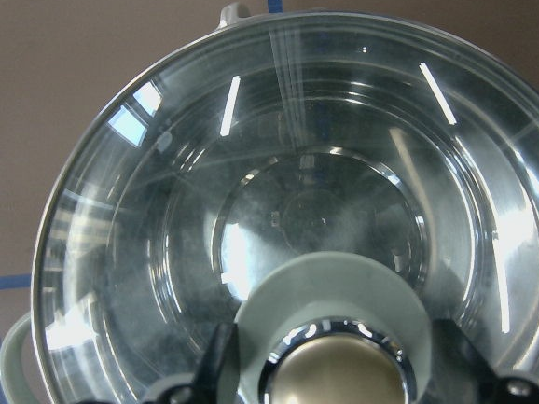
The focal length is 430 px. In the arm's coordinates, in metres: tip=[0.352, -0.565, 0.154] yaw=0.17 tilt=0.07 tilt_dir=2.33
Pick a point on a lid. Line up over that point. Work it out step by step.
Lid: at (245, 193)
Spot straight below the gripper: (333, 339)
Offset right in the picture ≈ -0.051 m
Offset up in the picture ≈ 0.047 m
Picture right, in the arm's axes = (cos(yaw), sin(yaw)) = (cos(0.17), sin(0.17)) = (0.986, 0.169)
Picture up, in the arm's axes = (-sin(yaw), cos(yaw)) = (-0.169, 0.986)
Move = offset right · picture right + offset up · picture up = -0.051 · (0.986, 0.169) + 0.047 · (-0.169, 0.986) = (-0.058, 0.038) m
Target = tip + move = (0.352, -0.565) + (-0.058, 0.038) = (0.294, -0.527) m
Length of the move = √((-0.058)² + 0.038²) = 0.069 m
Lined up before moving (within 0.02 m)? 0.069 ≥ 0.02, so no
